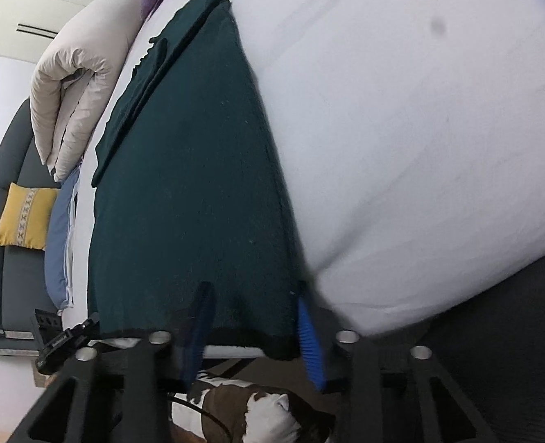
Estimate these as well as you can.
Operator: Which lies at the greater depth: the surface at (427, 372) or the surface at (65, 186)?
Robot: The more distant is the surface at (65, 186).
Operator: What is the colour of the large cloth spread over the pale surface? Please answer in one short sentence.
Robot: The cloth is dark green.
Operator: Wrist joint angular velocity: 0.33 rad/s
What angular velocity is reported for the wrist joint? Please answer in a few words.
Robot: 0.33 rad/s
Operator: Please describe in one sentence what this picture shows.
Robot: The picture shows a dark cloth spread over a white, bed-like surface, with cushions and soft bedding to one side and black gripper parts in the foreground.
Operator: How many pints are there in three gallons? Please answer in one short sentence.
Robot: There are 24 pints in three gallons.
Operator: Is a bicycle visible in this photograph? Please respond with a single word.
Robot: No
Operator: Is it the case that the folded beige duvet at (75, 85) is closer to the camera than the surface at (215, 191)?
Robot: no
